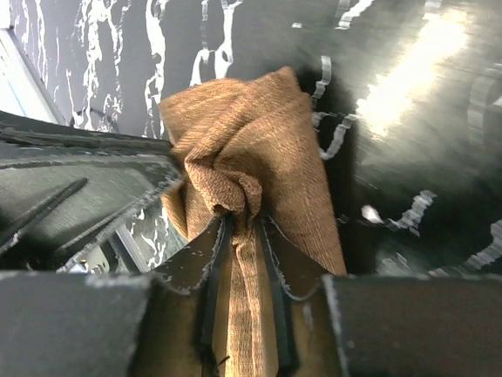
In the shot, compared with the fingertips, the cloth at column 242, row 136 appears higher.
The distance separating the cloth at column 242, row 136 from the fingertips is 4.3 cm.
